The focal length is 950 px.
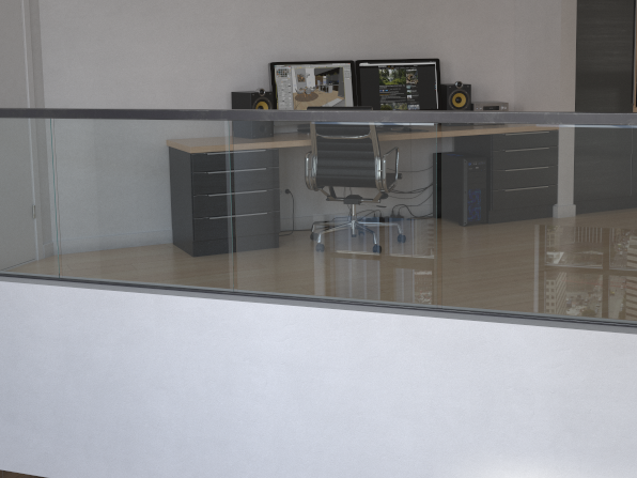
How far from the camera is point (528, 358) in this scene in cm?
408

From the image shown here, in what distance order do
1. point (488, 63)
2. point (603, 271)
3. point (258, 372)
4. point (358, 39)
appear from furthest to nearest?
1. point (488, 63)
2. point (358, 39)
3. point (258, 372)
4. point (603, 271)

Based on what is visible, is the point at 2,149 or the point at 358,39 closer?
the point at 2,149

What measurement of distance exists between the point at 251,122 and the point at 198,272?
2.64 feet

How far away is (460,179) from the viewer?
13.6 feet

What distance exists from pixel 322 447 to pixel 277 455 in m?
0.24

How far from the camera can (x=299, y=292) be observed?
4519mm

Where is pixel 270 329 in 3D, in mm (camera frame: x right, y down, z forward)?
(-223, 424, 4495)

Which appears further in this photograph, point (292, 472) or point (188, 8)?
point (188, 8)

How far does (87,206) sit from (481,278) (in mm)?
2040

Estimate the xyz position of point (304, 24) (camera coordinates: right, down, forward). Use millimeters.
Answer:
(-108, -1613, 7031)

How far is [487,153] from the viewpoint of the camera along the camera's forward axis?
4070mm

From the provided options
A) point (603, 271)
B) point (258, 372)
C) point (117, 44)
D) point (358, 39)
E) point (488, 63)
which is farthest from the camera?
point (488, 63)

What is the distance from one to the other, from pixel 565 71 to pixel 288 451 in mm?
4180

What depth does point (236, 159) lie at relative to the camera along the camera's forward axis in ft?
14.8

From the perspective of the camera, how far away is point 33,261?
198 inches

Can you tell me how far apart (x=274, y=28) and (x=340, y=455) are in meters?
3.57

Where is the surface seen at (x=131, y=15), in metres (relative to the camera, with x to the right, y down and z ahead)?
(-1.29, -1.55, 6.50)

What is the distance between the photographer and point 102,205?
4.82 m

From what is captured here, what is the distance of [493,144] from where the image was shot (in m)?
4.06

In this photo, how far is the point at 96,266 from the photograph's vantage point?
490 cm

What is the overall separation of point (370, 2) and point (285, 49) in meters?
0.80

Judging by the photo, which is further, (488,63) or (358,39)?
(488,63)
